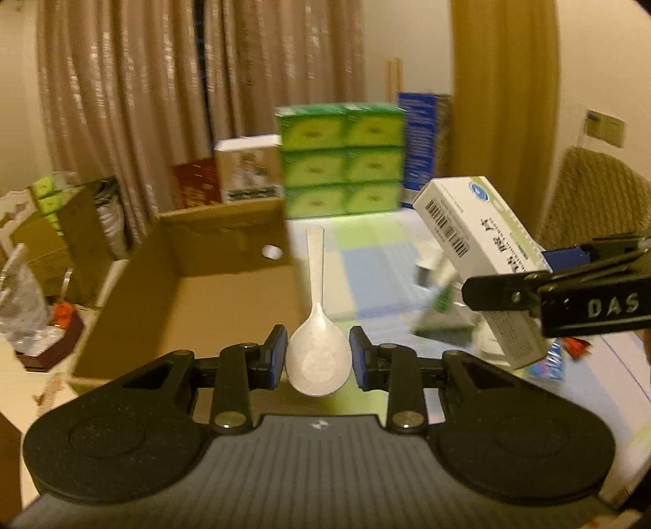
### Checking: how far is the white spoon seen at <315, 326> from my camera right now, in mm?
159 mm.

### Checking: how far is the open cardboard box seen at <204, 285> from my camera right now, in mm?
496 mm.

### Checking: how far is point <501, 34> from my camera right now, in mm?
601 mm.

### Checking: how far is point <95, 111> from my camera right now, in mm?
1167 mm.

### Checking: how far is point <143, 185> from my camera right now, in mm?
1428 mm.

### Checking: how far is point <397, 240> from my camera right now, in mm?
597 mm.

